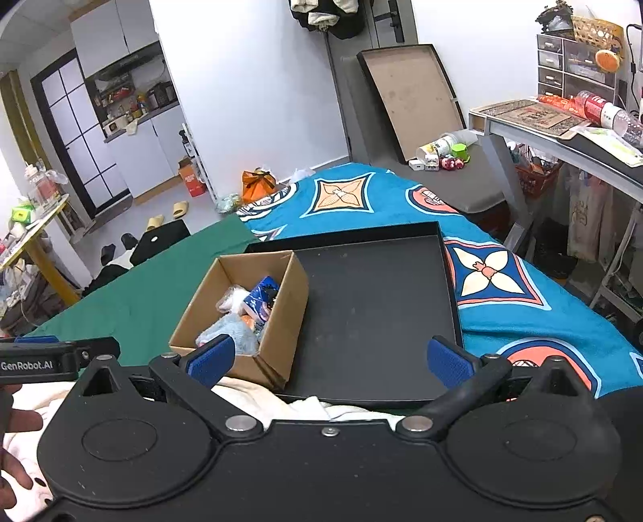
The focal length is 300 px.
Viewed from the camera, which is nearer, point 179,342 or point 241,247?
point 179,342

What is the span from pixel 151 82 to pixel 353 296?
3144 mm

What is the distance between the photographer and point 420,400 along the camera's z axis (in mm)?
313

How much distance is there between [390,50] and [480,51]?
0.316 m

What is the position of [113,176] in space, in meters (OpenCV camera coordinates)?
(-2.379, -0.967, 2.544)

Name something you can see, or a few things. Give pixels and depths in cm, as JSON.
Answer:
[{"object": "white cloth", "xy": [305, 404], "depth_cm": 32.9}]

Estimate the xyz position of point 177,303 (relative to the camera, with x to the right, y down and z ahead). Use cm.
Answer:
(-34.2, 8.7, 60.4)

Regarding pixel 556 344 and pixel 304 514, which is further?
pixel 556 344

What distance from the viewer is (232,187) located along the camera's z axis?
5.598 feet

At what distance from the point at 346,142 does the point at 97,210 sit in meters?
2.883

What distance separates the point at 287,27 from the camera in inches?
50.99

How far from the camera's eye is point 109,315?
62.7cm

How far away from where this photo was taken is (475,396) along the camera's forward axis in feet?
0.214

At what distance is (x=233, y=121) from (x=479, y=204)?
4.617ft

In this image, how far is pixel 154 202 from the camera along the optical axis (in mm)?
2384

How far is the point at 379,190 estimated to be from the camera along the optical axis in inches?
29.23

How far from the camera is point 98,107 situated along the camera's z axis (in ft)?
6.676

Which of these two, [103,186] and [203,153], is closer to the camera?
[203,153]
